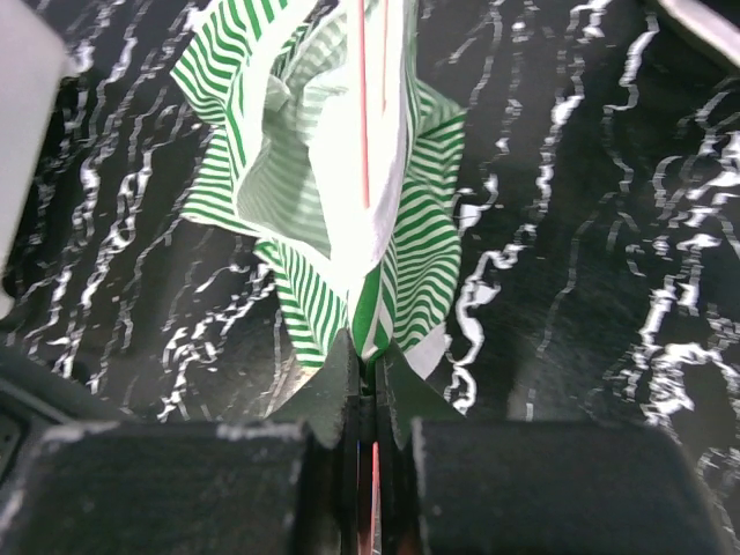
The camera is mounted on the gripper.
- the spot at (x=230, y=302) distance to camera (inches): 14.9
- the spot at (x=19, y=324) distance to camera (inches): 16.8
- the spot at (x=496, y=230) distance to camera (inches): 13.4
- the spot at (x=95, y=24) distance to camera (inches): 18.7
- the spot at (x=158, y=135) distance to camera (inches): 16.9
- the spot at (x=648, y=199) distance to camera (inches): 12.6
